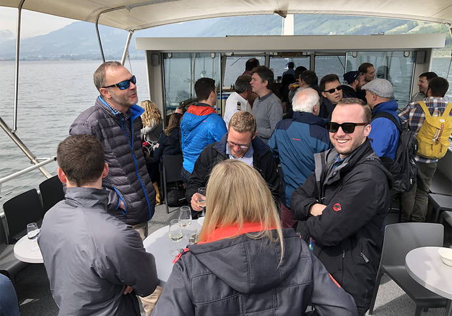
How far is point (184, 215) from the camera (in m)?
2.344
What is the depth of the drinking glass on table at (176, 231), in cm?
229.7
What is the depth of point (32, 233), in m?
2.801
